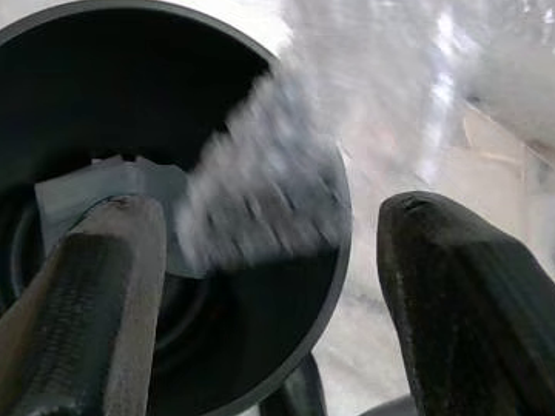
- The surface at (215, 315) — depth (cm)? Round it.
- 56 cm
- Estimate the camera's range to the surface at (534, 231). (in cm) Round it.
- 81 cm
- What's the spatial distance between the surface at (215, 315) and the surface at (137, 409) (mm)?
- 494 mm
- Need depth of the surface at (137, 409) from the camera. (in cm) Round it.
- 7 cm
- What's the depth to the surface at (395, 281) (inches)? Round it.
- 4 in
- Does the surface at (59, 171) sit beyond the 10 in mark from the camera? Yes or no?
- yes
